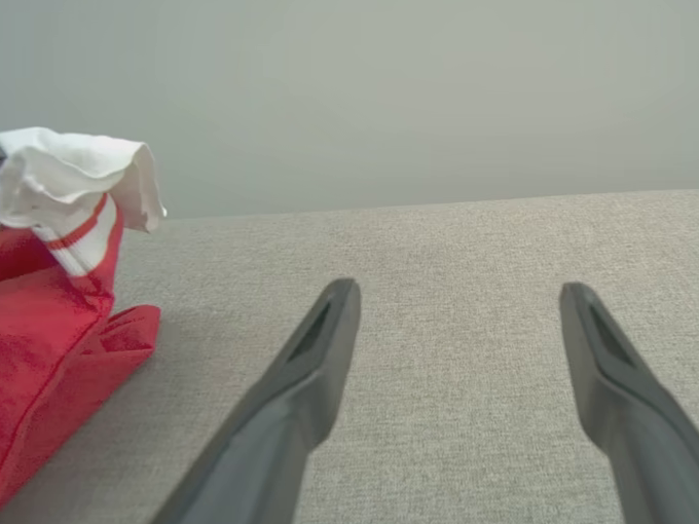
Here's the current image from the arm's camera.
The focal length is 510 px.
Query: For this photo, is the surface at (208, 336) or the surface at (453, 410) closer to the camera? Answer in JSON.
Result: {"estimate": "surface at (453, 410)"}
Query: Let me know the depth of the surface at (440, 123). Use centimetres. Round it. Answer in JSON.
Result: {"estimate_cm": 57}
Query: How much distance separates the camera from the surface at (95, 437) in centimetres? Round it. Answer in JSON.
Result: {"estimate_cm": 25}
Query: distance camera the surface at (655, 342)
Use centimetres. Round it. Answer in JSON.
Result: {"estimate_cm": 24}
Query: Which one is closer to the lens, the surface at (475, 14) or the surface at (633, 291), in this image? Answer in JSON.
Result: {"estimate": "surface at (633, 291)"}
